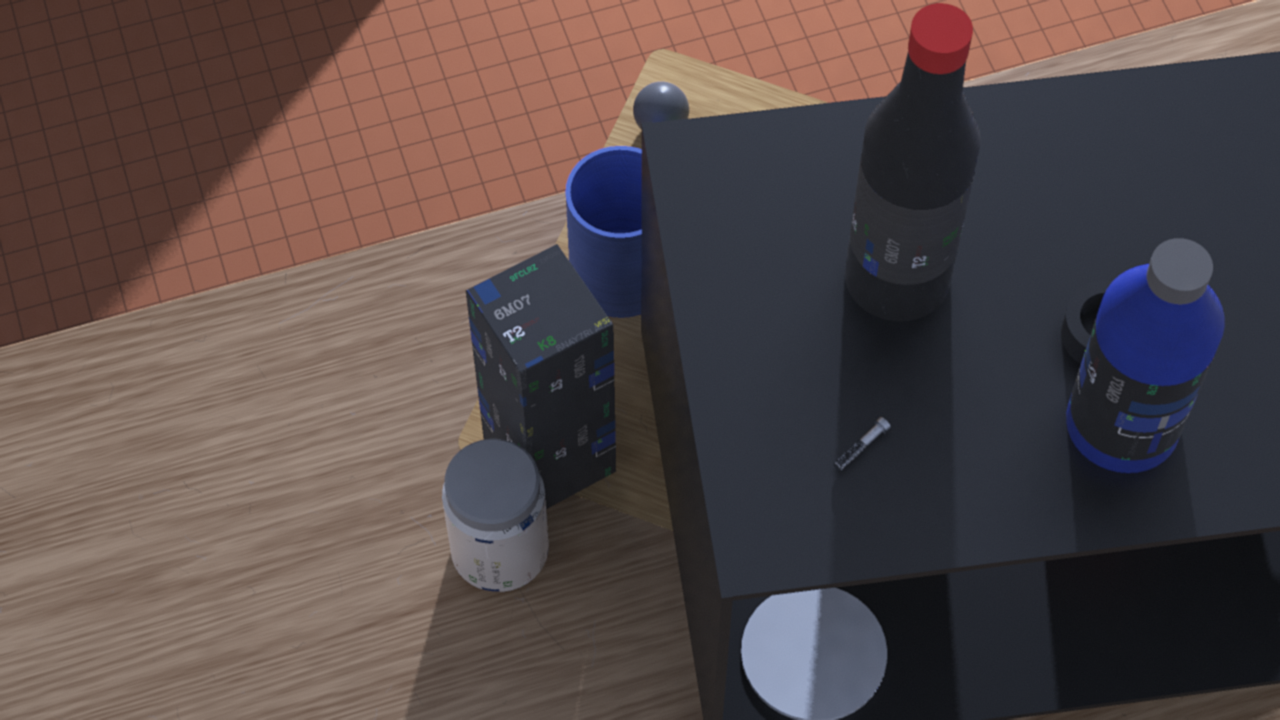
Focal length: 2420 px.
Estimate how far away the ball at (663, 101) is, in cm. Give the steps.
Real size: about 3.8 cm
Opposite edges: (633, 109), (685, 96)
Size in the image = sqrt((685 - 633)^2 + (109 - 96)^2) = 54 px
Depth = focal length * real size / size in the image = 2420 * 3.8 / 54 = 170.3 cm
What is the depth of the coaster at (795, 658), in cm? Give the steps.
Real size: about 9.0 cm
Opposite edges: (743, 665), (885, 647)
Size in the image = sqrt((885 - 743)^2 + (665 - 647)^2) = 143 px
Depth = focal length * real size / size in the image = 2420 * 9.0 / 143 = 152.3 cm
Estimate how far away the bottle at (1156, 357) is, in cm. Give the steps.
Real size: about 6.0 cm
Opposite edges: (1092, 332), (1204, 376)
Size in the image = sqrt((1204 - 1092)^2 + (376 - 332)^2) = 120 px
Depth = focal length * real size / size in the image = 2420 * 6.0 / 120 = 121.0 cm
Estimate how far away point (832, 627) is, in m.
1.52
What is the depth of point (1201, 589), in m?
1.54
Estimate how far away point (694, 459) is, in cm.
134.0
